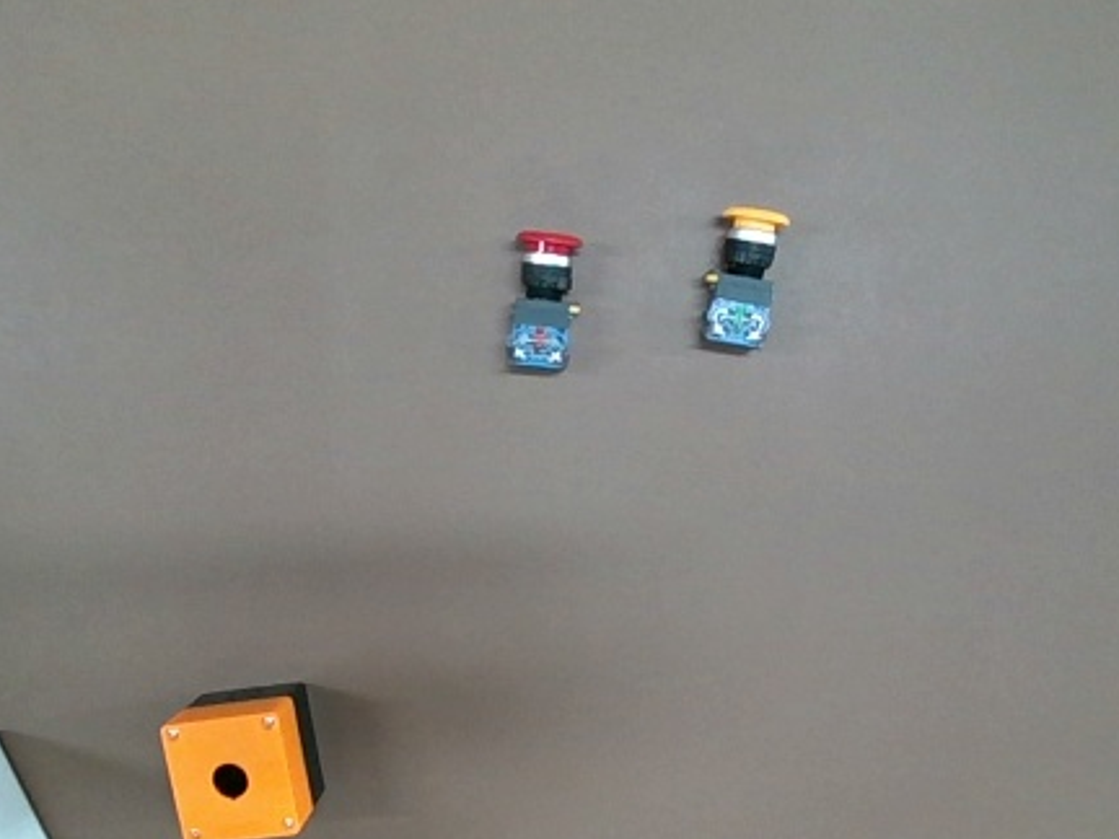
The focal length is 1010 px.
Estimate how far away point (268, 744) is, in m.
0.592
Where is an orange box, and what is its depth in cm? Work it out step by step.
Pixel: (242, 765)
Opposite edges: (230, 692), (254, 838)
Span in the image = sqrt((254 - 230)^2 + (838 - 692)^2) = 148 px
True span: about 9.0 cm
Distance from the camera = focal length * true span / span in the image = 1010 * 9.0 / 148 = 61.4 cm
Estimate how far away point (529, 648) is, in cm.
64.3
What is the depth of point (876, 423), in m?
0.615
